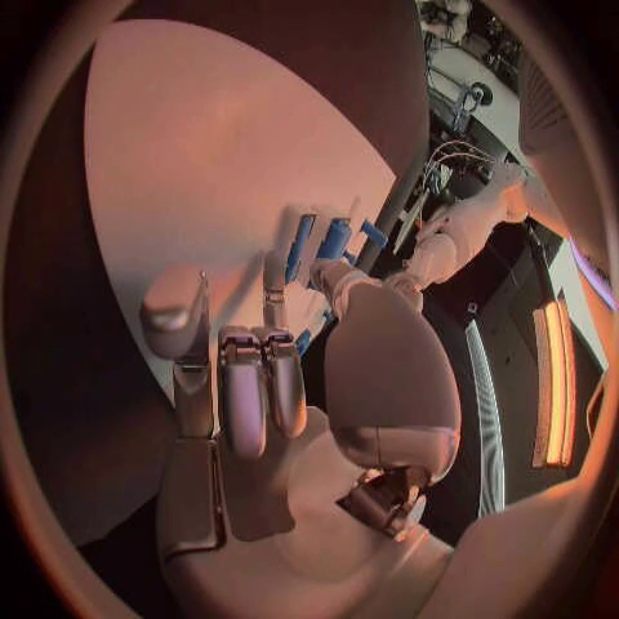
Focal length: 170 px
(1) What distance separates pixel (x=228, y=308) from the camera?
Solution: 125 mm
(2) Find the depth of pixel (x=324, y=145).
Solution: 104 mm
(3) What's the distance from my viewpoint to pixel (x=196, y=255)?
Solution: 79 mm
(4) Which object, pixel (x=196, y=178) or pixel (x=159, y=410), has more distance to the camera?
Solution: pixel (x=159, y=410)
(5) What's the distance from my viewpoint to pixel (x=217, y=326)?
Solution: 124 mm
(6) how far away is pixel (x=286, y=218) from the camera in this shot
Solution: 121 mm
